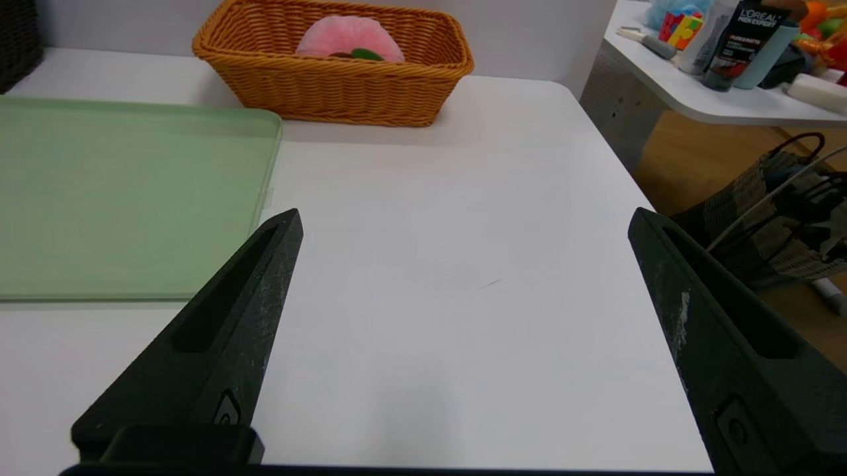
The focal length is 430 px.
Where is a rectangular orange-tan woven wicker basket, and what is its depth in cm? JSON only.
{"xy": [313, 88], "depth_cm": 45.9}
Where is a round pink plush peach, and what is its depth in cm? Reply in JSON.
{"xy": [339, 34], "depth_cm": 45.5}
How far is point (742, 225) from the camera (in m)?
1.230
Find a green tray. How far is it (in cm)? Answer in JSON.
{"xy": [133, 179], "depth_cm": 39.6}
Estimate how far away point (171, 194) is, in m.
0.387
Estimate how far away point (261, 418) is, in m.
0.261
